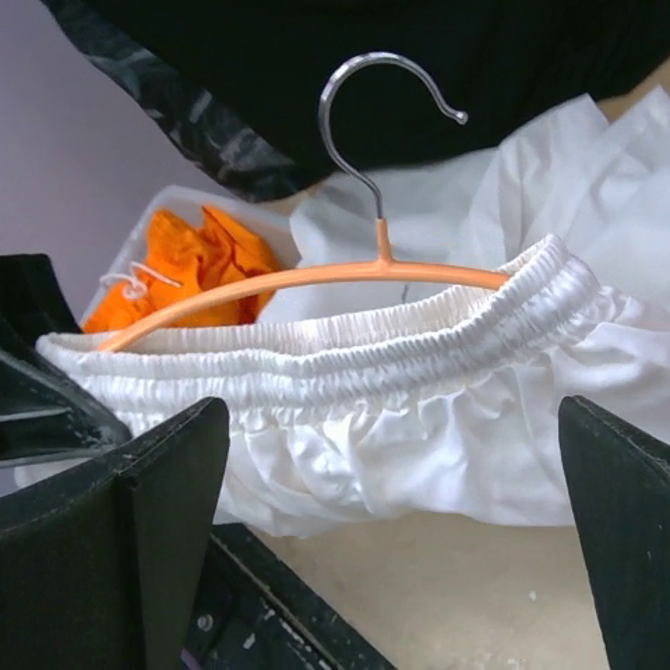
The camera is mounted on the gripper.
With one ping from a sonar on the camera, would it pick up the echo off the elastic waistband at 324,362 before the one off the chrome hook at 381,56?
yes

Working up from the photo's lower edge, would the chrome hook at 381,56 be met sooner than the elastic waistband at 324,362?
no

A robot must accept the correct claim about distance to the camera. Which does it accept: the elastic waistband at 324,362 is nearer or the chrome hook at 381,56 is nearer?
the elastic waistband is nearer

